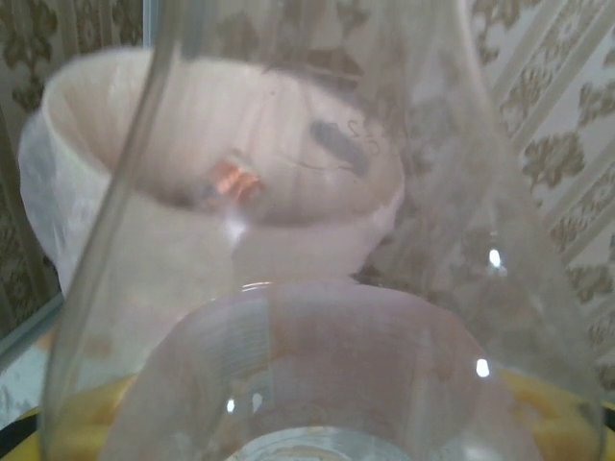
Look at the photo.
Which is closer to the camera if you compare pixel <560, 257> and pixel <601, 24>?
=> Pixel <601, 24>.
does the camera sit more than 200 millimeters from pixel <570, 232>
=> Yes.
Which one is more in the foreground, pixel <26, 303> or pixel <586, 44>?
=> Pixel <586, 44>.
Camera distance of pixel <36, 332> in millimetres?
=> Around 422 millimeters.
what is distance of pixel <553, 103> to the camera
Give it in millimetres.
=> Around 406 millimeters.
